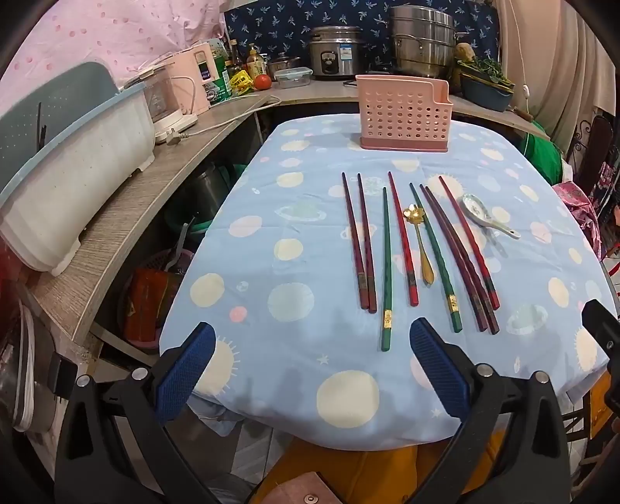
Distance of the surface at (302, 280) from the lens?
Approx. 0.255 metres

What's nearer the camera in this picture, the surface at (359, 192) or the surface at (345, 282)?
The surface at (345, 282)

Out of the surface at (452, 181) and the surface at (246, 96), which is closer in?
The surface at (452, 181)

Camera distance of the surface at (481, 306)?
Approx. 0.196 metres

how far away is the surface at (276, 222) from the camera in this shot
Approx. 0.320 metres

